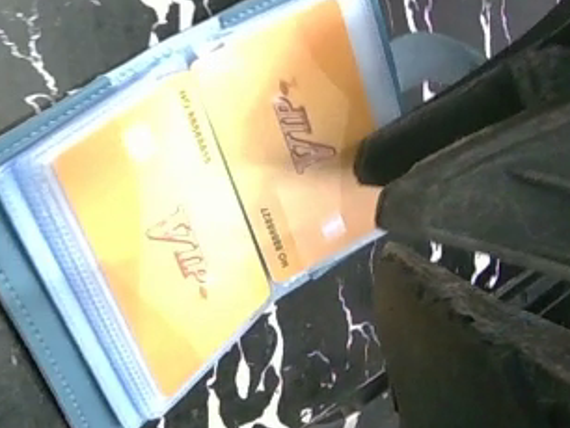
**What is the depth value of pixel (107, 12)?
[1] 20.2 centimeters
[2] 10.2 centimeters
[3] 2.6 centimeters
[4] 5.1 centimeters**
1

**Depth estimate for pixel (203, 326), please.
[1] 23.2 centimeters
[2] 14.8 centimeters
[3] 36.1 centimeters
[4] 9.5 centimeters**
1

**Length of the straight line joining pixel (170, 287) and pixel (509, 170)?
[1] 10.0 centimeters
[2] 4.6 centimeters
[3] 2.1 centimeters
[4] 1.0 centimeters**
1

